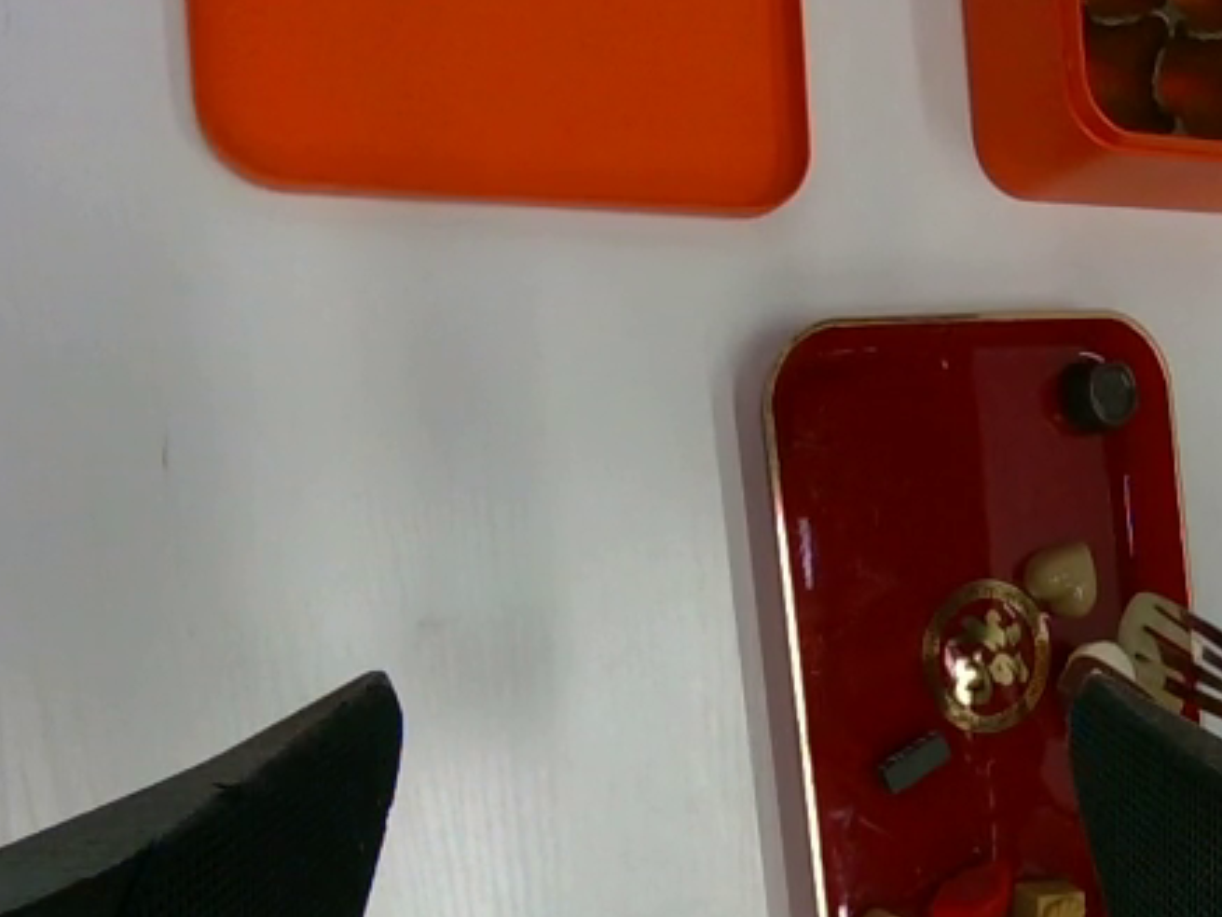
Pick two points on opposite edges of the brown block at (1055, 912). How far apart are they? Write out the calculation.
Actual span: about 2.6 cm
Edges: (1013, 912), (1083, 912)
Span in the image = 1083 - 1013 = 70 px
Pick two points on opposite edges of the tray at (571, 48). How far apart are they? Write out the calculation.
Actual span: about 18.7 cm
Edges: (191, 54), (801, 54)
Span in the image = 801 - 191 = 610 px
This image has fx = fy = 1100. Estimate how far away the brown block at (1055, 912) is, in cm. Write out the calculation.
Distance = focal length * actual span / span in the image = 1100 * 2.6 / 70 = 40.9 cm
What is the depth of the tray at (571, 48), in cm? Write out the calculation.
Distance = focal length * actual span / span in the image = 1100 * 18.7 / 610 = 33.7 cm
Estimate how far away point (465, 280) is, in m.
0.33
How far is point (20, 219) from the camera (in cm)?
28.4
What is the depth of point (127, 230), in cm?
29.4
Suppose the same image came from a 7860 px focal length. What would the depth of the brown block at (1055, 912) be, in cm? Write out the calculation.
Distance = focal length * actual span / span in the image = 7860 * 2.6 / 70 = 291.9 cm
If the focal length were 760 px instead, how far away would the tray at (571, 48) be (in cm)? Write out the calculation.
Distance = focal length * actual span / span in the image = 760 * 18.7 / 610 = 23.3 cm
